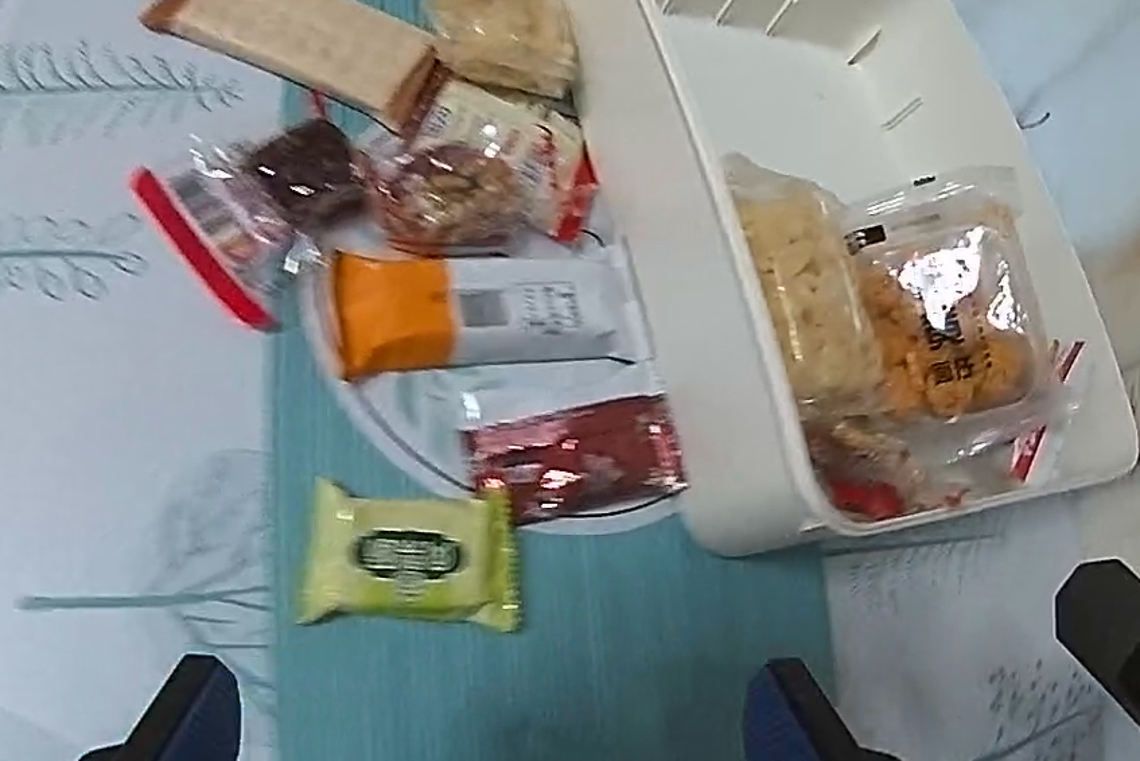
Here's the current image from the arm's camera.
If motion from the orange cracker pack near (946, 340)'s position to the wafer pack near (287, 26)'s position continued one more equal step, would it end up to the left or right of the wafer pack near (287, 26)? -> left
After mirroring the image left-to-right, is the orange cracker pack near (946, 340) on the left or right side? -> left
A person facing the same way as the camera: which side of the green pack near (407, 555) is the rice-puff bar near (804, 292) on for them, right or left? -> right
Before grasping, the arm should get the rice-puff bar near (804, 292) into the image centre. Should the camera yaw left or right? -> right
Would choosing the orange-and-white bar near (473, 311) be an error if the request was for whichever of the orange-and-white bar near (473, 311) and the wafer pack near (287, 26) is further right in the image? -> no
